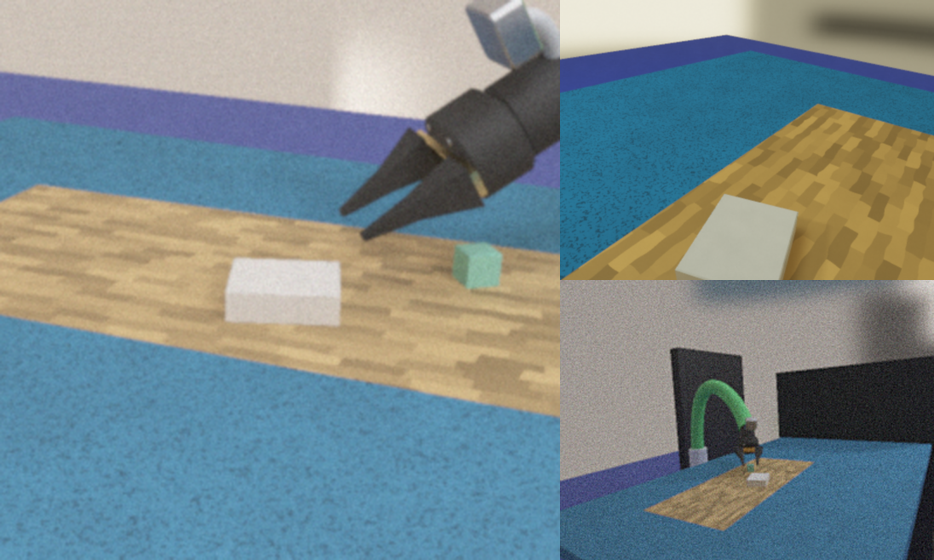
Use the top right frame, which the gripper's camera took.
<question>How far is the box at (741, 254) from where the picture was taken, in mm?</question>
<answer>Roughly 170 mm.</answer>
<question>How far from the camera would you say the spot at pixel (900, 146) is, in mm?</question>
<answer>Roughly 331 mm.</answer>
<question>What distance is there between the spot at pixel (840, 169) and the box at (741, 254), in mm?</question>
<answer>Roughly 159 mm.</answer>
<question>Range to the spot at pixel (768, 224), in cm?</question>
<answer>Roughly 19.2 cm.</answer>
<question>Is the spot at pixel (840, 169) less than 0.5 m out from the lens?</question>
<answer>Yes.</answer>
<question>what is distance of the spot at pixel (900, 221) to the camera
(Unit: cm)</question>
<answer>Roughly 22.4 cm.</answer>
